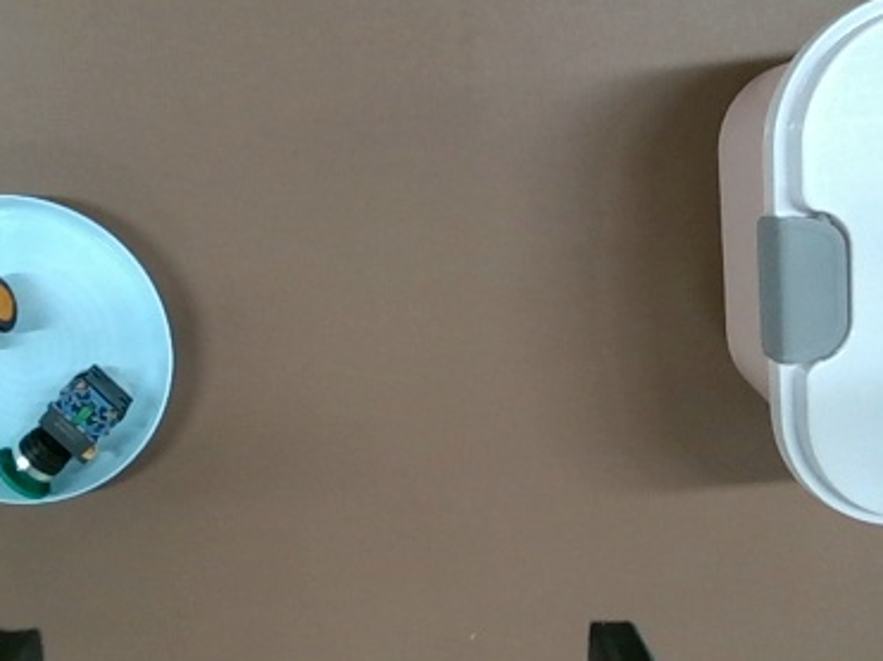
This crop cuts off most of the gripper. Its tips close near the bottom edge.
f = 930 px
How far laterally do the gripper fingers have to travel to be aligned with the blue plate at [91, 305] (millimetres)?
That's 162 mm left.
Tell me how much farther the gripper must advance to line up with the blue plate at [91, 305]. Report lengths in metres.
Roughly 0.384 m.
